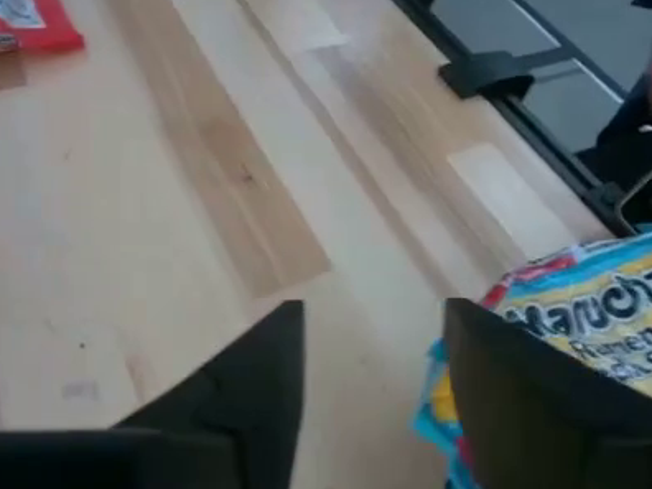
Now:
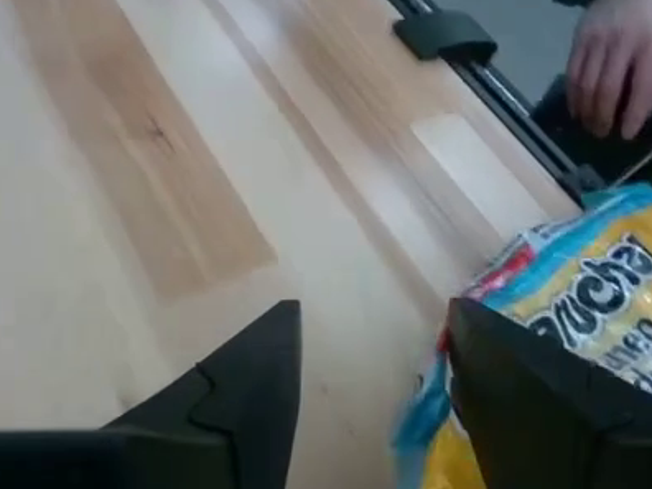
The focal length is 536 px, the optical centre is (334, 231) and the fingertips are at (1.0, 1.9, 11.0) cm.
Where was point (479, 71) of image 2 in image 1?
[516, 103]
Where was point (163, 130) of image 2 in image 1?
[252, 176]
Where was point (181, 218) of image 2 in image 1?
[265, 239]
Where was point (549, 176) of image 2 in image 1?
[572, 194]
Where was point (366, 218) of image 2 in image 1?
[403, 234]
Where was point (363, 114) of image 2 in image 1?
[406, 149]
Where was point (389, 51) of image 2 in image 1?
[434, 93]
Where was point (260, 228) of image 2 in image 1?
[322, 244]
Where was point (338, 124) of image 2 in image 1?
[384, 158]
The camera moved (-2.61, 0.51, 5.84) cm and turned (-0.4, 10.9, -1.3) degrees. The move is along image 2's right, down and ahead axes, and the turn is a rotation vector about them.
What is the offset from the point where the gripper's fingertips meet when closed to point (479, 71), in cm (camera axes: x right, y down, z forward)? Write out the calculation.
Match in image 1: (516, 103)
Lens distortion: small
Corrected for the turn = (516, 103) rotated by (0.4, -10.9, 1.3) degrees = (411, 108)
Parallax in x = 411 - 479 = -68 px
Pixels from centre = 411 - 334 = 77 px
Depth = (focal length * move right - pixels from centre * move ahead) / parallax = (536 * (-2.61) - 77 * 5.84) / (-68) = (-1398.96 - 449.68) / (-68) = -1848.64 / (-68) = 27.2 cm
Right of the camera = (x - centre x) * depth / focal length = (479 - 334) * 27.2 / 536 = 7.4 cm
Down from the camera = (y - centre y) * depth / focal length = (71 - 231) * 27.2 / 536 = -8.1 cm
Offset = (right, down, depth) - fingertips = (7.4, -8.1, 27.2) - (1.0, 1.9, 11.0) = (6.4, -10.0, 16.2) cm
Would the fingertips close on that exact spot? no
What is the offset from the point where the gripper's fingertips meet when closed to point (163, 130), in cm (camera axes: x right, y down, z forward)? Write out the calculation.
Match in image 1: (252, 176)
Lens distortion: small
Corrected for the turn = (252, 176) rotated by (0.4, -10.9, 1.3) degrees = (144, 166)
Parallax in y = 166 - 130 = 36 px
Pixels from centre = 166 - 231 = -65 px
Depth = (focal length * move down - pixels from centre * move ahead) / parallax = (536 * 0.51 - (-65) * 5.84) / 36 = (273.36 - (-379.6)) / 36 = 652.96 / 36 = 18.1 cm
Right of the camera = (x - centre x) * depth / focal length = (163 - 334) * 18.1 / 536 = -5.8 cm
Down from the camera = (y - centre y) * depth / focal length = (130 - 231) * 18.1 / 536 = -3.4 cm
Offset = (right, down, depth) - fingertips = (-5.8, -3.4, 18.1) - (1.0, 1.9, 11.0) = (-6.8, -5.3, 7.1) cm
Would the fingertips close on that exact spot? no
